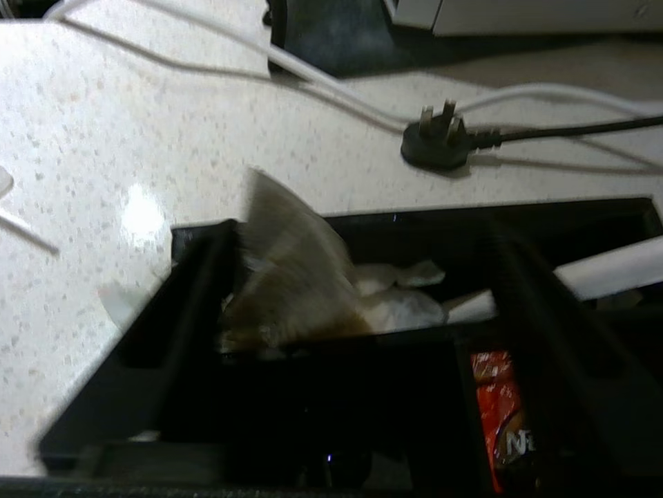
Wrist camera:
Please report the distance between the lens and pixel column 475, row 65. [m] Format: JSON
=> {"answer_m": 0.317}
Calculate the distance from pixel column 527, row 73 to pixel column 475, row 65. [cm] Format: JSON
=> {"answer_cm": 3.8}
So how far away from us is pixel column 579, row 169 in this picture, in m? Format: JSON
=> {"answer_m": 0.285}
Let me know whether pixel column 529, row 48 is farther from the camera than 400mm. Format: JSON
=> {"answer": false}
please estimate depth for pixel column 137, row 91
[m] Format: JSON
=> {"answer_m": 0.271}
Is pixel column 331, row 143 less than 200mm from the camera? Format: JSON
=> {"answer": false}
